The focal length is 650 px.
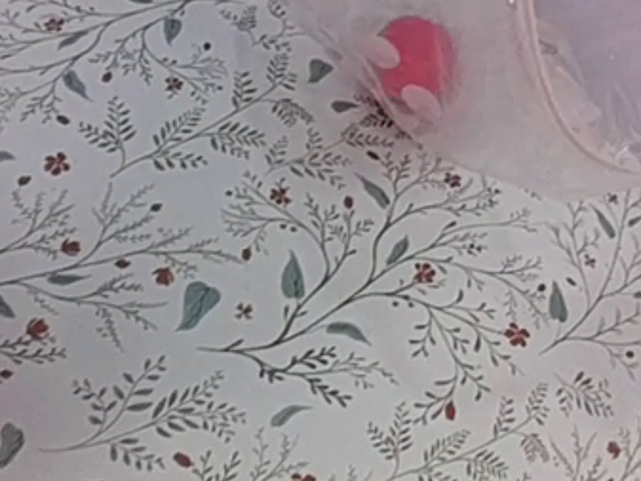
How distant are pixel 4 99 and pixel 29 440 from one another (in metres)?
0.23

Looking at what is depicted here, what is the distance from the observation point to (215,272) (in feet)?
1.22

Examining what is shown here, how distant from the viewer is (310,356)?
362 mm

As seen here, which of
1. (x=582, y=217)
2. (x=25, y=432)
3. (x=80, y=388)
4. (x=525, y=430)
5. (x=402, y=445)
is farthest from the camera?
(x=582, y=217)

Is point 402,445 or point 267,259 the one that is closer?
point 402,445

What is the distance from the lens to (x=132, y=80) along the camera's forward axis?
16.88 inches

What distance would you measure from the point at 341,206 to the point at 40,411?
0.750 feet

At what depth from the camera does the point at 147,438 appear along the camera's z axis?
308mm

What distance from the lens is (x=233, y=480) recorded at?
1.018ft

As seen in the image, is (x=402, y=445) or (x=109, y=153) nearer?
(x=402, y=445)

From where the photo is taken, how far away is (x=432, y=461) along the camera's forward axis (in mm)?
350

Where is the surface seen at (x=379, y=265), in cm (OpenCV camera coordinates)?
(3.7, 1.6, 41.0)

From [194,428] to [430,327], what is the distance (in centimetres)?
16.0

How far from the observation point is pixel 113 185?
0.38 metres

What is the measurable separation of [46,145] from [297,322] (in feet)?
0.62

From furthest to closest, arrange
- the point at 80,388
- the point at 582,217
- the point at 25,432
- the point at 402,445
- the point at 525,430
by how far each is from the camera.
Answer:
the point at 582,217 > the point at 525,430 > the point at 402,445 > the point at 80,388 > the point at 25,432

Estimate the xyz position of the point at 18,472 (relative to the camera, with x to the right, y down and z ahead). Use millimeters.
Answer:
(-145, 113, 276)

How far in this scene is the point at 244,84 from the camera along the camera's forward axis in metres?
0.46

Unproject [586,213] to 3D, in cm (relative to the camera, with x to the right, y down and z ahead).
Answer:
(22.0, -2.0, 50.5)

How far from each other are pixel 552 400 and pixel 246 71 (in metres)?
0.32

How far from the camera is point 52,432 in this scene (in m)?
0.29

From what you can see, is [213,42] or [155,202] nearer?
[155,202]

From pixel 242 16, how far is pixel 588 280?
343 mm
